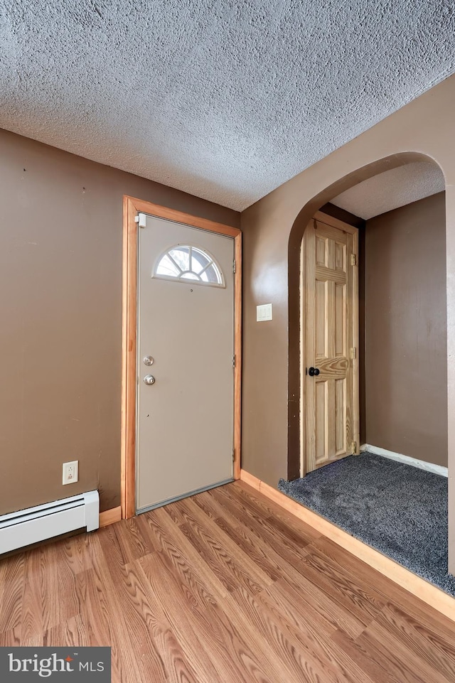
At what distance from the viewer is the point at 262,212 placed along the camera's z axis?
2.17 metres

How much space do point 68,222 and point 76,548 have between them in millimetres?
1912

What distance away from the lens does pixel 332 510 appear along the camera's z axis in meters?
1.64

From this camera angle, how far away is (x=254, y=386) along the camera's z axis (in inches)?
88.1

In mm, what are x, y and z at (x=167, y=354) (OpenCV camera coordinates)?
(-438, 93, 1952)

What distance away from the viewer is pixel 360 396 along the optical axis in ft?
8.43

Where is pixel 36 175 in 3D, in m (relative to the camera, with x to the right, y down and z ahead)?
(-1.11, -0.96, 1.55)

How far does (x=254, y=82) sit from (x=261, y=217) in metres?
1.01

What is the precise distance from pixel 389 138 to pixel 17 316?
221 cm

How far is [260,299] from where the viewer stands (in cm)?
219

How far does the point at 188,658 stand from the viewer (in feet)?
3.22

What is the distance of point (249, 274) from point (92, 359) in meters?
1.39

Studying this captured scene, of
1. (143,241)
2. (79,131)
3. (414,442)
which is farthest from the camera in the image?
(414,442)

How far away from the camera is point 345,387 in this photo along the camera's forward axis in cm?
240

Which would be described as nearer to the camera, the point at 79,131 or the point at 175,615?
the point at 175,615

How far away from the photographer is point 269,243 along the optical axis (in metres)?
2.12

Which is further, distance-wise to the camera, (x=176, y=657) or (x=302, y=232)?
(x=302, y=232)

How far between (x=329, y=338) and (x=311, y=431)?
2.53ft

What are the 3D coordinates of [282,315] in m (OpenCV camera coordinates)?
(0.41, -0.20, 2.00)

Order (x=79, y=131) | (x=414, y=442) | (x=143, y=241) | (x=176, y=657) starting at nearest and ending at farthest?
(x=176, y=657) < (x=79, y=131) < (x=143, y=241) < (x=414, y=442)

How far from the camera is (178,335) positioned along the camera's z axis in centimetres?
200

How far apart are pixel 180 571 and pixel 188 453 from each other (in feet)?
2.49
